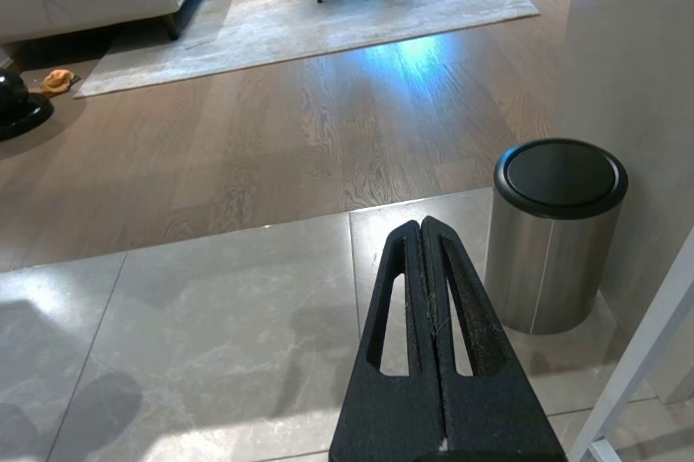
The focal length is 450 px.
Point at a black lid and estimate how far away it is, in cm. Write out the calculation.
Location: (562, 177)
Edge pixels: (494, 178), (626, 178)
Size in pixels = 626 - 494 = 132 px
Real size ≈ 19.5 cm
Distance from the camera = focal length * real size / size in pixels = 450 * 19.5 / 132 = 66.5 cm
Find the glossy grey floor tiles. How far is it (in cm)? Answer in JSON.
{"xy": [216, 327], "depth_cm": 94.6}
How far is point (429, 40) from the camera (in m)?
1.696
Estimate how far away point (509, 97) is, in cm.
138.2
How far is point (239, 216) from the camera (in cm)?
117.3
